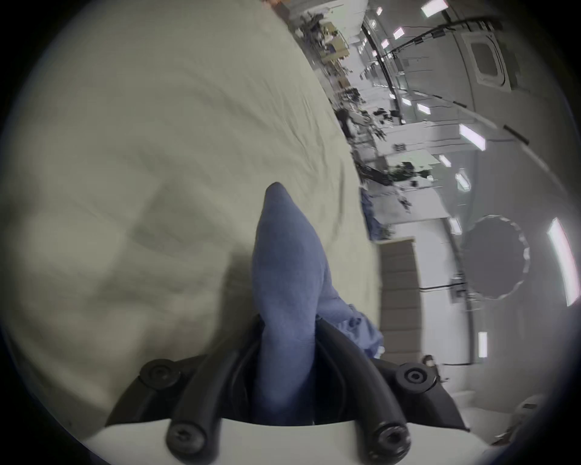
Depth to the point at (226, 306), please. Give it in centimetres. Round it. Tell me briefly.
From the viewpoint of this photo, the point at (226, 306) is 12 cm away.
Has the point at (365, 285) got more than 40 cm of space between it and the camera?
yes
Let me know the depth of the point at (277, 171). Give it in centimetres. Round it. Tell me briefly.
The estimated depth of the point at (277, 171) from the camera is 21 cm.
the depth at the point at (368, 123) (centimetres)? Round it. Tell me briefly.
The point at (368, 123) sits 318 cm from the camera.
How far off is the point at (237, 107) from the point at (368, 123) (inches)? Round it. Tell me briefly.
Straight-line distance, the point at (368, 123) to the point at (237, 107): 169 in.
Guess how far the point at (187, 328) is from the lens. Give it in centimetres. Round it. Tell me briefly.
Measured from the camera, the point at (187, 328) is 9 cm away.
